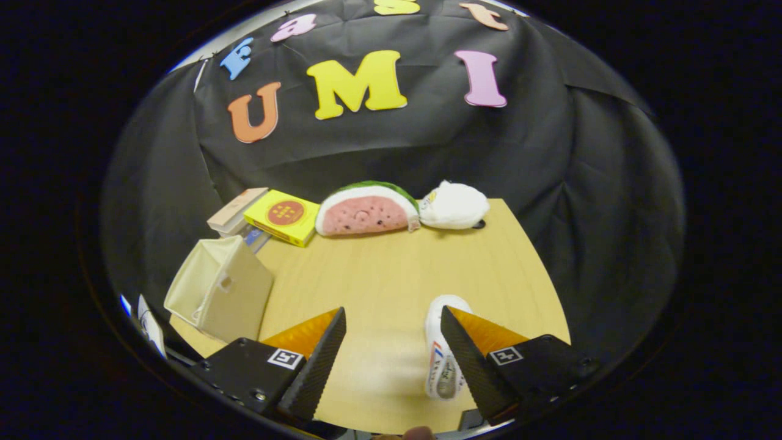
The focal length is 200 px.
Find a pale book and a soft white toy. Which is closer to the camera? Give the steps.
Pale book: at (236, 211), depth ≈ 55.6 cm
Soft white toy: at (454, 206), depth ≈ 49.4 cm
Compare the depths: 49.4 < 55.6
Answer: soft white toy
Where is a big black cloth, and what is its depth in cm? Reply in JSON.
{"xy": [550, 153], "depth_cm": 60.8}
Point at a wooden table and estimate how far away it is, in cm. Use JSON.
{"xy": [397, 274], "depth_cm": 43.2}
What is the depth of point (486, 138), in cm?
64.0
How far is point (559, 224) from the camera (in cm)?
69.4
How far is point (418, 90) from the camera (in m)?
0.552
